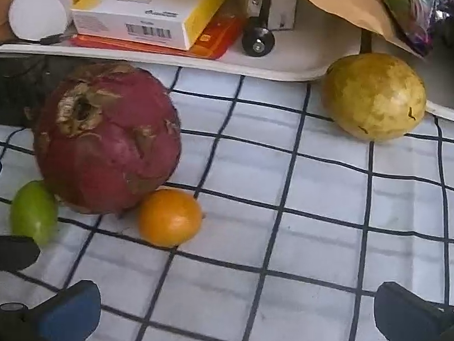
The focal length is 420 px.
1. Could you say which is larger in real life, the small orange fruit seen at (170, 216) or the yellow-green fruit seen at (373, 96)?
yellow-green fruit
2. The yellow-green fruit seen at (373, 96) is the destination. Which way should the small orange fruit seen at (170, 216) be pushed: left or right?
right
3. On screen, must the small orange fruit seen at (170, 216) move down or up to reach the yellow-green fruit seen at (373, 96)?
up
